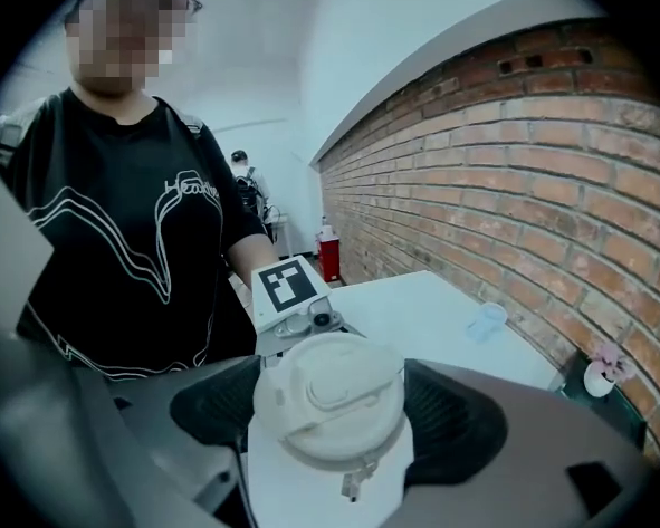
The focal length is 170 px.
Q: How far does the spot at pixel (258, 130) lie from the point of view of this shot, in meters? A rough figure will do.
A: 1.86 meters
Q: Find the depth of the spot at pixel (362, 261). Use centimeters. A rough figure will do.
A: 123 centimeters
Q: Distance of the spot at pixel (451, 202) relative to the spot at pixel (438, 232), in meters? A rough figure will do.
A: 0.11 meters
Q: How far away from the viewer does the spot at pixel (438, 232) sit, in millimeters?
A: 503 millimeters
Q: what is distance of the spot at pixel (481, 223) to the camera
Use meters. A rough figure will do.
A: 0.34 meters
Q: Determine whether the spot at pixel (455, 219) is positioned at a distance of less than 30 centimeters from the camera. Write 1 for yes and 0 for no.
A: 0
